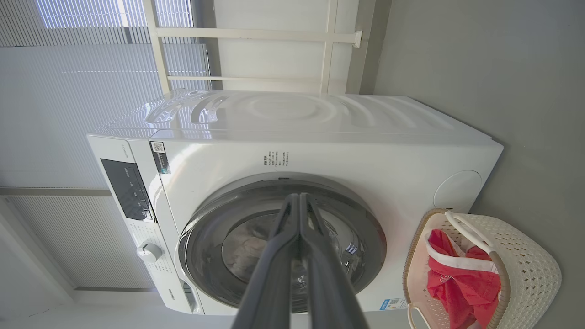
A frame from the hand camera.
> From where this photo was taken, how far away is the surface at (465,222), in meters? Reply in plain English.
0.377 m, roughly.
> Work out whether the surface at (477,237) or the surface at (406,13) is the more distant one. Reply in plain English.
The surface at (406,13) is further away.
> Checking: how far is the surface at (389,303) from the surface at (477,237), in meters? Reply in plain English.
Looks like 0.434 m.
> Relative to the camera, is the surface at (422,142) nearer than the surface at (389,303)? True or false?
true
> If I drew a straight line from the surface at (422,142) to the surface at (465,222), how long would it be, in meters? Reply in plain English.
approx 0.153 m
> Along the viewing direction, how far away is the surface at (488,264), in meters? Reply in plain English.
About 0.359 m from the camera.
> How far back from the lens is the surface at (206,181), in meters? Reply in plain English.
Somewhere near 0.417 m.
> Give an estimate of the distance between the surface at (206,181) and the surface at (406,13). Give it in meters. Reply in plain English.
Around 0.818 m.
